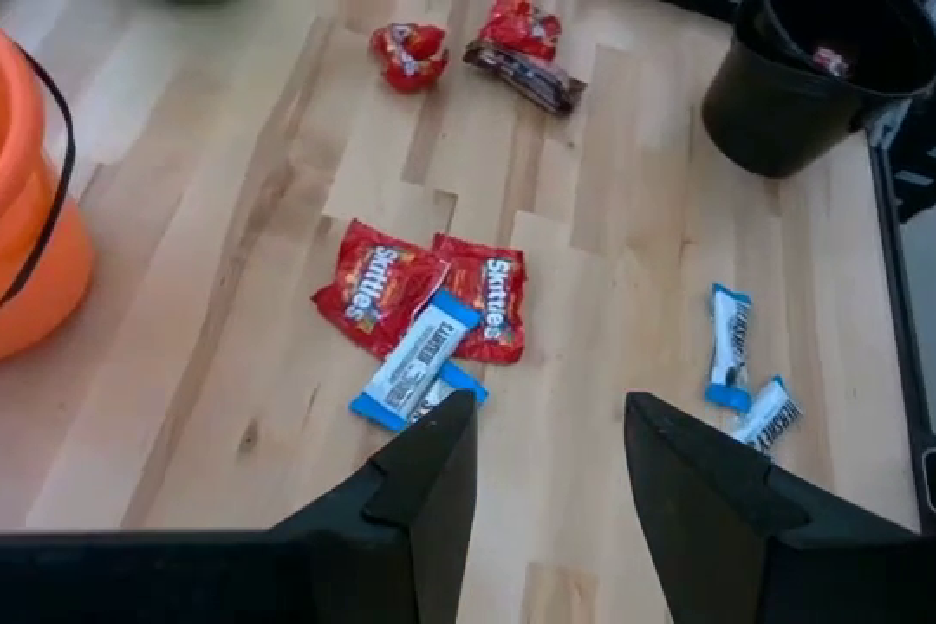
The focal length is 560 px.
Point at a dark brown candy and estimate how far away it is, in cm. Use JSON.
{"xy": [534, 77], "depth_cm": 44.5}
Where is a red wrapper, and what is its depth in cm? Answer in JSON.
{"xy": [390, 274], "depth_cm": 35.7}
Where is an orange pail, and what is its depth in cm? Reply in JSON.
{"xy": [18, 245], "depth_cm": 24.1}
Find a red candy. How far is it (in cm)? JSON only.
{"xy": [522, 28], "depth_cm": 45.5}
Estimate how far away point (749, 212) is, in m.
0.46
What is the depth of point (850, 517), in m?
0.06
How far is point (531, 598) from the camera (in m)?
0.32
